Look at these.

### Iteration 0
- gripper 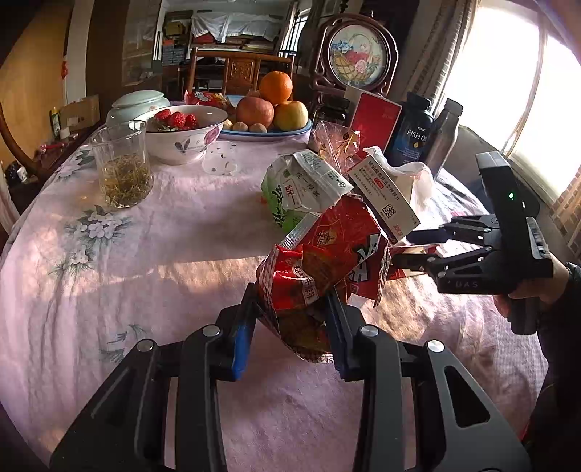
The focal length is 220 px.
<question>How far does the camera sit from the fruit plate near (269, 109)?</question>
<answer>About 390 mm.</answer>

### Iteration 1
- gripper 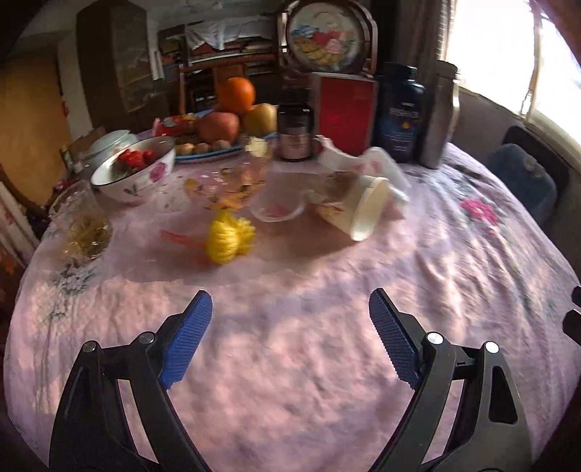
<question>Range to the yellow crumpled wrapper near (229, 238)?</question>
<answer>About 190 mm.</answer>
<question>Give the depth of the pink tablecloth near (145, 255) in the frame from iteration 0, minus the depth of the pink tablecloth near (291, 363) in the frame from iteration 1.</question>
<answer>26 mm.</answer>
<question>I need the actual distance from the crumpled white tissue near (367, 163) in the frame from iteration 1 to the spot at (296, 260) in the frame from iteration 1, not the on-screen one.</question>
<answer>About 129 mm.</answer>

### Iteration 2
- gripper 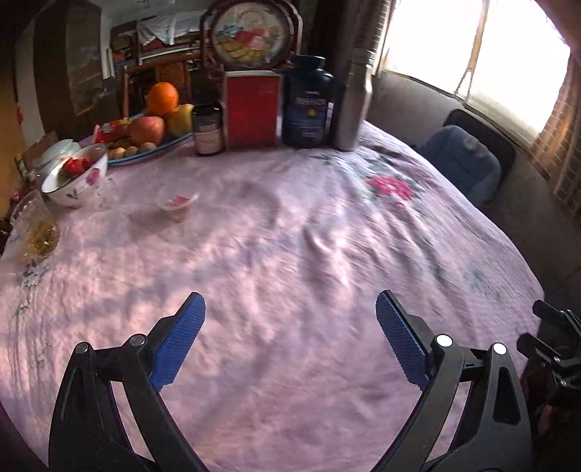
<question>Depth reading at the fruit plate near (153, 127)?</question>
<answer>About 343 mm.</answer>
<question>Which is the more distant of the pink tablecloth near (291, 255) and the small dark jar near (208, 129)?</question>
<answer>The small dark jar.</answer>
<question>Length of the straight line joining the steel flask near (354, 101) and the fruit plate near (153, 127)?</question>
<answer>About 391 mm.</answer>
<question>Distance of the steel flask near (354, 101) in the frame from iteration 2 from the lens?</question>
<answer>About 354 mm.</answer>
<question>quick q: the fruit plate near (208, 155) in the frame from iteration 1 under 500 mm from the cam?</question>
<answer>Yes.</answer>
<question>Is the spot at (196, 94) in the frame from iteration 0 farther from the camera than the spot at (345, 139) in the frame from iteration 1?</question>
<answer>Yes.</answer>
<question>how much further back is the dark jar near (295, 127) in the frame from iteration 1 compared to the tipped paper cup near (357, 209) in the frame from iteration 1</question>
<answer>About 125 mm.</answer>
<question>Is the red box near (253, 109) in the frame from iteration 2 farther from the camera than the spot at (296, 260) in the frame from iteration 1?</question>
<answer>Yes.</answer>
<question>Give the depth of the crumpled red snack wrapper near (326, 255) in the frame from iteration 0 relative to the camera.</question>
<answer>About 113 mm.</answer>
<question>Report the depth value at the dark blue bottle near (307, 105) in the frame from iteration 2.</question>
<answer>About 340 mm.</answer>
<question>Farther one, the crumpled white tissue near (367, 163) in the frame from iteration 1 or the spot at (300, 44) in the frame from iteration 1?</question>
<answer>The spot at (300, 44) in the frame from iteration 1.</answer>
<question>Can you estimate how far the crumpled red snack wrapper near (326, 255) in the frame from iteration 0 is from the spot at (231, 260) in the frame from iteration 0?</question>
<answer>About 103 mm.</answer>
